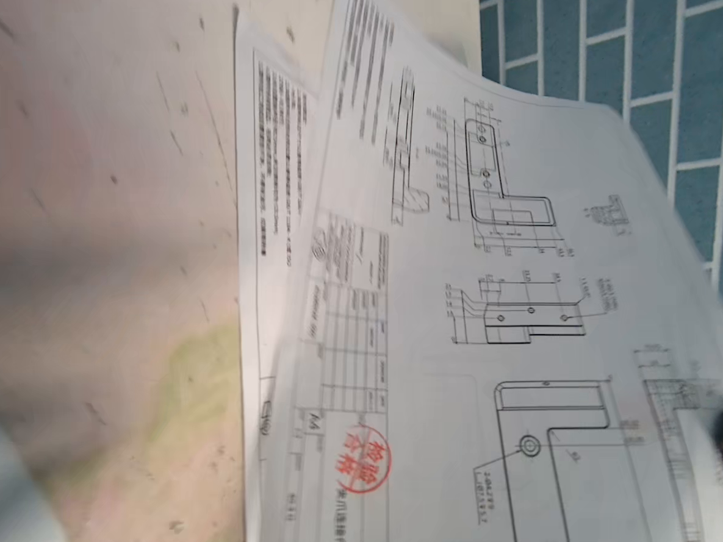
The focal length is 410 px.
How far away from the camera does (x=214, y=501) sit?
0.444ft

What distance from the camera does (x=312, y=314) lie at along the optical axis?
0.180 metres

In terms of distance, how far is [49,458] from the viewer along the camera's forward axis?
3.90 inches

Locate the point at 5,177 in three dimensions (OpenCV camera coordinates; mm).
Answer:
(-78, -19, 100)

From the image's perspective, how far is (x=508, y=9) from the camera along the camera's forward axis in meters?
0.482

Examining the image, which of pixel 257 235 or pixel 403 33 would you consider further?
pixel 403 33

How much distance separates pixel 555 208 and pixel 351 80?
0.417 feet

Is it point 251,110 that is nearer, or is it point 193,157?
point 193,157

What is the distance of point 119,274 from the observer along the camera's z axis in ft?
0.386

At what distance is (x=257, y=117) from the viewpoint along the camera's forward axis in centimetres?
16.5

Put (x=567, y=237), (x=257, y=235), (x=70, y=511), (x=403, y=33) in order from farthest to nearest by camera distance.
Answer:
1. (x=403, y=33)
2. (x=567, y=237)
3. (x=257, y=235)
4. (x=70, y=511)

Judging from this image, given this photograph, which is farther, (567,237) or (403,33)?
(403,33)

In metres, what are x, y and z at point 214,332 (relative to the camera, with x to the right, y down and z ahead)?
(-0.050, 0.021, 0.142)

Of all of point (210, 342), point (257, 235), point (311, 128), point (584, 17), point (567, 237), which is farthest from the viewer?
point (584, 17)

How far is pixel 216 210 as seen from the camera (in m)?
0.147

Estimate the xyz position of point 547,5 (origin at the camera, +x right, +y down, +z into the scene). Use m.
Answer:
(0.199, -0.260, 0.461)

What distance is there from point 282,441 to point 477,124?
21.0cm

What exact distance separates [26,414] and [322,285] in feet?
0.363

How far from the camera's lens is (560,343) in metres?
0.178

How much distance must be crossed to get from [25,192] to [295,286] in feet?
0.302

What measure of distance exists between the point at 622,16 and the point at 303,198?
0.426 metres

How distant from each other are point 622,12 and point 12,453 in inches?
21.57

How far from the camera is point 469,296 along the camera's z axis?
0.195m
